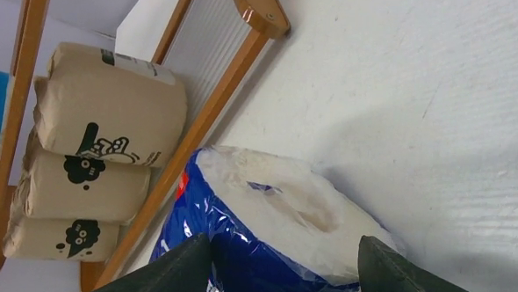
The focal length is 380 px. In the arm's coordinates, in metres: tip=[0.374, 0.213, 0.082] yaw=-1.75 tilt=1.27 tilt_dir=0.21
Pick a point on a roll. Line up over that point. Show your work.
Roll: pixel (274, 206)
Where the gripper would land: (284, 242)
Error right in the image: about -0.004 m
Error up in the image: about 0.015 m
Image right, in the arm's axes = (cos(yaw), sin(yaw)) = (cos(-1.75), sin(-1.75)) = (-0.178, -0.984)
Image up, in the arm's axes = (-sin(yaw), cos(yaw)) = (0.984, -0.178)
Move = error right * image right + error up * image up = -0.004 * (-0.178, -0.984) + 0.015 * (0.984, -0.178) = (0.015, 0.001) m
Goal = tip + move = (0.374, 0.213) + (0.015, 0.001) = (0.389, 0.214) m
Length of the move = sqrt(0.015^2 + 0.001^2) = 0.015 m
Lined up before the move (within 0.02 m)? 0.015 < 0.02, so yes
